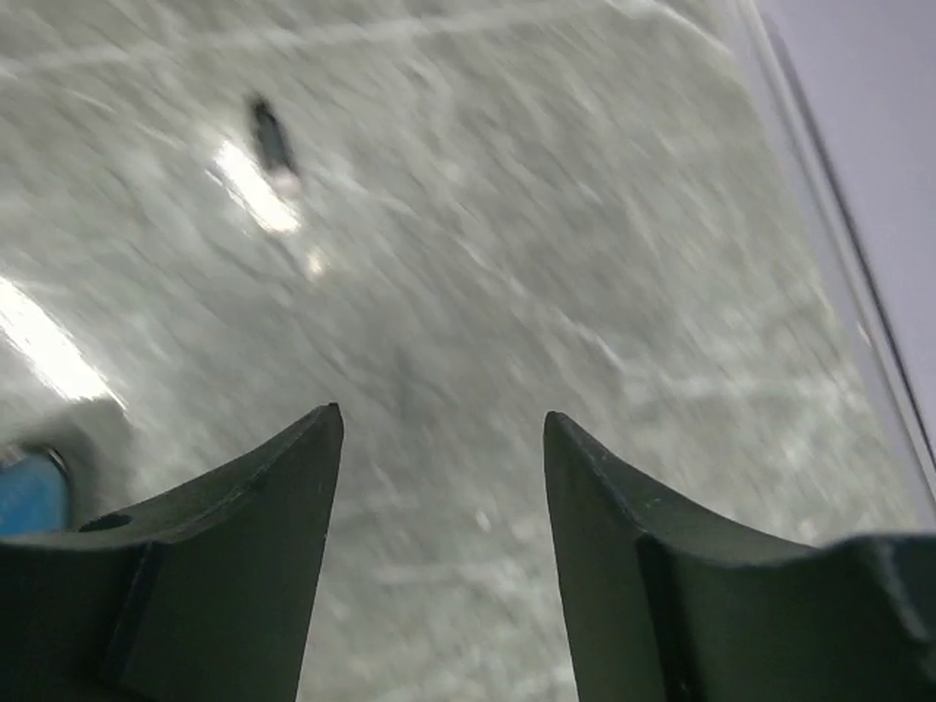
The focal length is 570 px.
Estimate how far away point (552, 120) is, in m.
0.302
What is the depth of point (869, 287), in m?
0.396
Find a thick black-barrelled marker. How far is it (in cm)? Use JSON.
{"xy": [271, 142], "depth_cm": 26.1}
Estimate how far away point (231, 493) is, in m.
0.088
